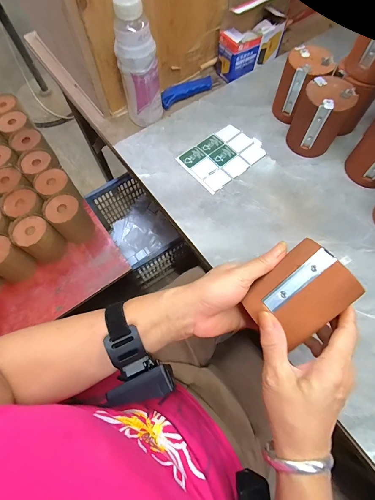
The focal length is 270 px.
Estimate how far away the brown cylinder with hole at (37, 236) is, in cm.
66.3
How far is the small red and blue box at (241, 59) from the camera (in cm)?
56.7
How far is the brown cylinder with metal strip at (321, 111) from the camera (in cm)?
46.5
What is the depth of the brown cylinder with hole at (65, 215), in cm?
69.0
